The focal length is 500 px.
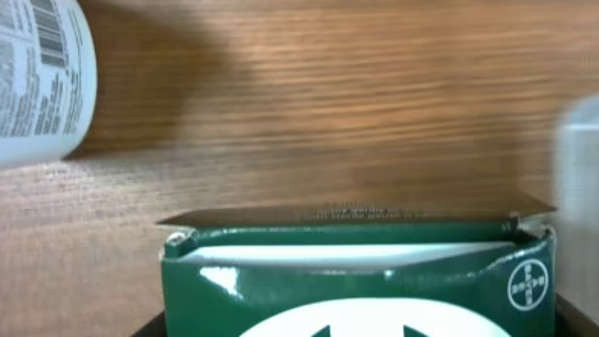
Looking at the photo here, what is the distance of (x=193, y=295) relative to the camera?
77 mm

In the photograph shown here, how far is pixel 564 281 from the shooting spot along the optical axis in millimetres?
185

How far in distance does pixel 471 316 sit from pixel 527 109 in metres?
0.135

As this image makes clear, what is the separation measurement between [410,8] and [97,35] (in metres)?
0.113

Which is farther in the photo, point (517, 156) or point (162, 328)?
point (517, 156)

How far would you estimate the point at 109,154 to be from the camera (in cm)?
19.0

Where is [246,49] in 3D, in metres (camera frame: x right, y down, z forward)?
(-0.019, -0.044, 0.184)

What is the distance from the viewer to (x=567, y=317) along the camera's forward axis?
76mm

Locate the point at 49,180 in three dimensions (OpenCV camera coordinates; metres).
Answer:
(-0.087, 0.004, 0.192)

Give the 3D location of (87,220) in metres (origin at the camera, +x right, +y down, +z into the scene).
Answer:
(-0.075, 0.018, 0.193)

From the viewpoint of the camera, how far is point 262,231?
0.076m

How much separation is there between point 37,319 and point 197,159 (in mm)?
81

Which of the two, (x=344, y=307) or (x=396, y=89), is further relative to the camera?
(x=396, y=89)

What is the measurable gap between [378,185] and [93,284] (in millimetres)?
109

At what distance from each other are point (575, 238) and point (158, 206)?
0.524ft

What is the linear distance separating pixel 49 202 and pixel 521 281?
0.565 ft

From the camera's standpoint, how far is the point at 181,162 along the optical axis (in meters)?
0.189

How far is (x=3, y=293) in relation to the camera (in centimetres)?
19.7

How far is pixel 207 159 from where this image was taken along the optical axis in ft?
0.619

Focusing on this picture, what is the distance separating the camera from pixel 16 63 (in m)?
0.139

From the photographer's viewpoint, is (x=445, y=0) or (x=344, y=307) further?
(x=445, y=0)
